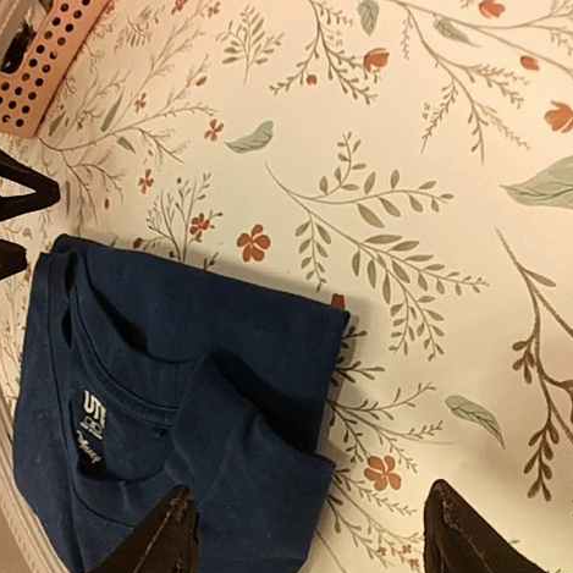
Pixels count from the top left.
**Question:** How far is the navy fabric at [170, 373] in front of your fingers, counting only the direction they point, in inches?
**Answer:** 2.8 in.

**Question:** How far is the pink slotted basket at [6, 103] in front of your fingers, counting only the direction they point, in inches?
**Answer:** 11.0 in.

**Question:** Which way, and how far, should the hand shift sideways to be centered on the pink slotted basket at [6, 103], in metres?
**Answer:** Left 0.278 m.

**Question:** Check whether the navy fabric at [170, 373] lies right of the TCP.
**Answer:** Nope.

